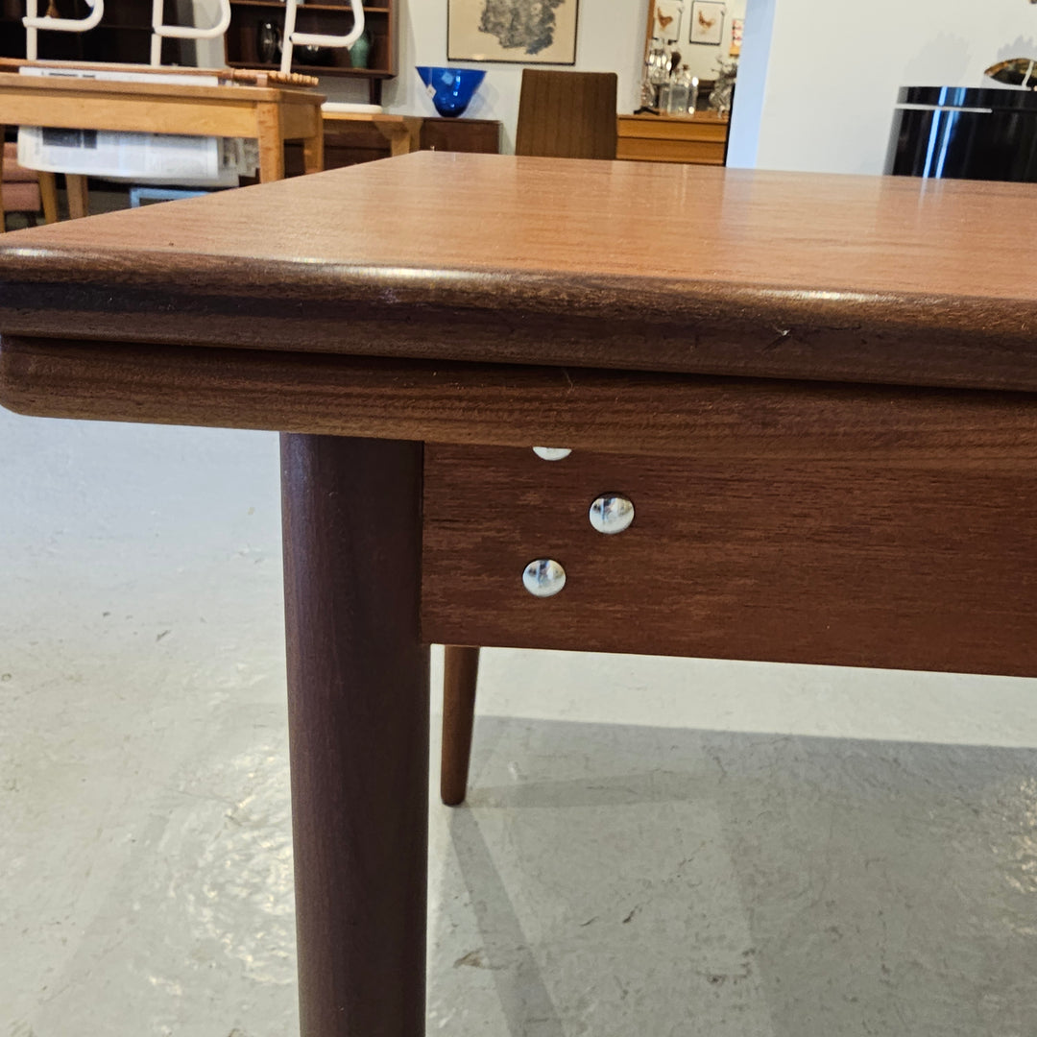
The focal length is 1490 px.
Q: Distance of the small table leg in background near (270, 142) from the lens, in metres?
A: 4.10 m
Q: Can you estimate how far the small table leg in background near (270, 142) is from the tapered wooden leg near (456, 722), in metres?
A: 2.30 m
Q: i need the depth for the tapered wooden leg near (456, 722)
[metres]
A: 2.34 m
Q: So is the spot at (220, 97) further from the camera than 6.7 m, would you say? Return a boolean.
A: False
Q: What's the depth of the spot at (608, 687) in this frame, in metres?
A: 2.58 m
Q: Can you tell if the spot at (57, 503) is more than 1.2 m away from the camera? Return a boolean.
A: True
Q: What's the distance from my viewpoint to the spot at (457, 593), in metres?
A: 1.84 m
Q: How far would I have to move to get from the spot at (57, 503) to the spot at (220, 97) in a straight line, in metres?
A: 1.56 m
